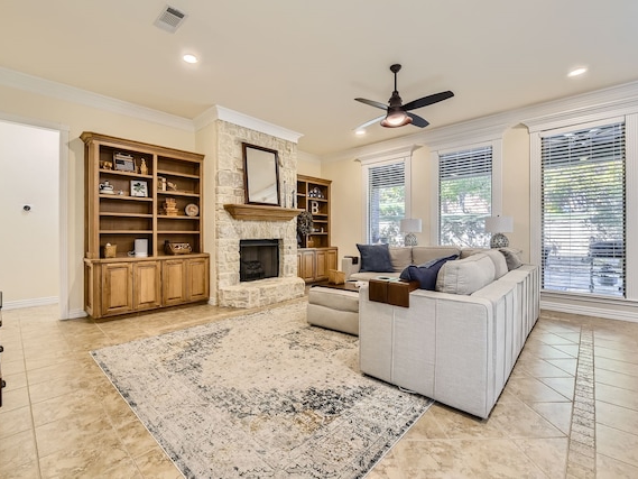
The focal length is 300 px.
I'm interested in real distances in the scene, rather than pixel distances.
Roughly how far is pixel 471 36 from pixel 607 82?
2.48 meters

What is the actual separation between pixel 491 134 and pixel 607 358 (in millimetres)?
3666

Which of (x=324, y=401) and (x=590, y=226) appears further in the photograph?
(x=590, y=226)

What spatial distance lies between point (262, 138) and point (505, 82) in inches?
147

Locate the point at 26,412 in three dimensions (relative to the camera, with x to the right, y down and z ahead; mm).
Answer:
(-1921, 1131, 1898)

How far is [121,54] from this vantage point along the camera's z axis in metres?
3.18

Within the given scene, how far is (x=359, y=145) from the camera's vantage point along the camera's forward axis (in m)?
6.80

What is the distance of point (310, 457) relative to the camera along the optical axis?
1.55 meters

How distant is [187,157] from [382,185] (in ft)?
13.1

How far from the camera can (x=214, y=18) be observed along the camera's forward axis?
8.82 ft

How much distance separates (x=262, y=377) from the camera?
239cm

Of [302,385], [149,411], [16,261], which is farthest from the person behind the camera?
[16,261]

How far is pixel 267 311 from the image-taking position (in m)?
4.38

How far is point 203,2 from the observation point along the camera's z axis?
2.49 metres

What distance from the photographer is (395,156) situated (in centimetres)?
633

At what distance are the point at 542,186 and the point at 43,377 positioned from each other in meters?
6.45

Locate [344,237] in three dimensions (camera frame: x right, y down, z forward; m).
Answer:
(0.61, -0.06, 7.27)

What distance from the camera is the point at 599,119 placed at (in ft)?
14.1

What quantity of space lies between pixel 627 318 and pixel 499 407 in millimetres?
3588

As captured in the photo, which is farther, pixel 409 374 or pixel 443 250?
pixel 443 250

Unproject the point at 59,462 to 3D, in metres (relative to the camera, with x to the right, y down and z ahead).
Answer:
(-1.32, 1.14, 1.48)

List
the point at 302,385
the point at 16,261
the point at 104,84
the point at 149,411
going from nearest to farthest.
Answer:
the point at 149,411
the point at 302,385
the point at 104,84
the point at 16,261

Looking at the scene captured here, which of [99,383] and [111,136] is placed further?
[111,136]
